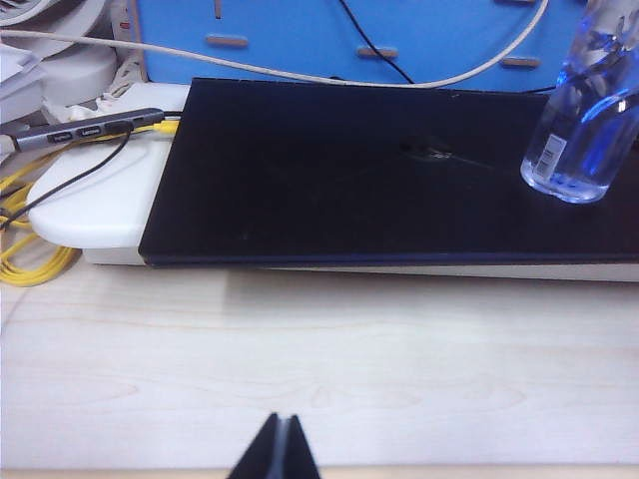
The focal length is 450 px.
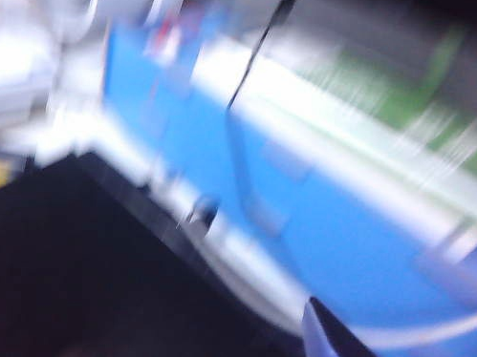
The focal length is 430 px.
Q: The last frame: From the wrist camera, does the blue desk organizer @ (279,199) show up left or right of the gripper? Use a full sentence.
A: To center on the blue desk organizer @ (279,199), the arm must translate right.
